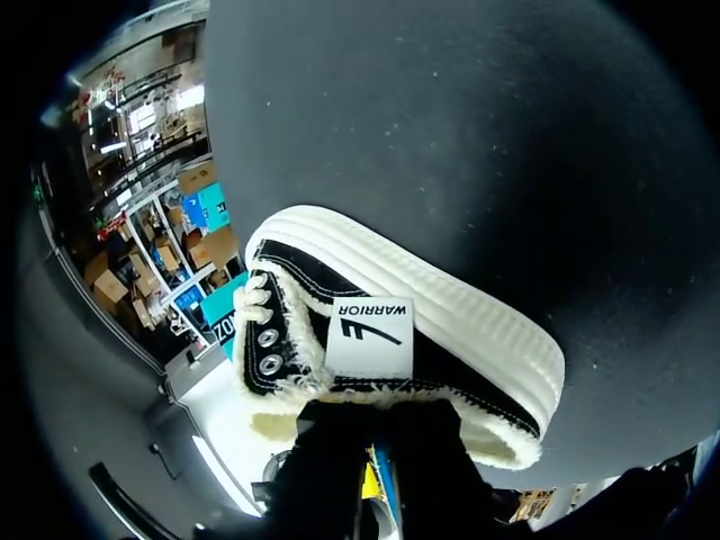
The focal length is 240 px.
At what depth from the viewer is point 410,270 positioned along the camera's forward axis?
0.110 meters

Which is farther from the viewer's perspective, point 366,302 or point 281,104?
point 281,104

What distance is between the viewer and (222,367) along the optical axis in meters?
2.868

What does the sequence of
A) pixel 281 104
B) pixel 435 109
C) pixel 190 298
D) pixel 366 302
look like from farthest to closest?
pixel 190 298
pixel 281 104
pixel 366 302
pixel 435 109

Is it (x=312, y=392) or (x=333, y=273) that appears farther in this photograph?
(x=333, y=273)

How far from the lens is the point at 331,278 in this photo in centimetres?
11.7

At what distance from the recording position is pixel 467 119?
0.064 metres

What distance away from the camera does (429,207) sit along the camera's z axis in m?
0.099

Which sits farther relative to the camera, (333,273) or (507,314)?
(333,273)

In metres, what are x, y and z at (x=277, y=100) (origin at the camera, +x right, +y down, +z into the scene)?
(-0.071, -0.134, 0.119)

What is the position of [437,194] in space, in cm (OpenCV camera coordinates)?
(2.6, -3.9, 9.2)

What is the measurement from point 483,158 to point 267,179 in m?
0.195

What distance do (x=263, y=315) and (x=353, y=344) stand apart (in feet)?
0.196

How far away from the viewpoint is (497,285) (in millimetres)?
95

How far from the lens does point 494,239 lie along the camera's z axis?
8.5 cm

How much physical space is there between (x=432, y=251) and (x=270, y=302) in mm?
91

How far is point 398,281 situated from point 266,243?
0.339 ft

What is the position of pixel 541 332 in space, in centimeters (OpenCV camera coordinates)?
(6.9, 1.9, 8.0)

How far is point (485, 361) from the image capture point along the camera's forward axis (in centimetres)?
7.8

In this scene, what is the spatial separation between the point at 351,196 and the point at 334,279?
0.167ft

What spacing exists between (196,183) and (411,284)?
1.438 m

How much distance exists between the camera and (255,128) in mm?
158

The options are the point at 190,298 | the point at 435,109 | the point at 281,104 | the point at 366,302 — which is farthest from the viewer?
the point at 190,298
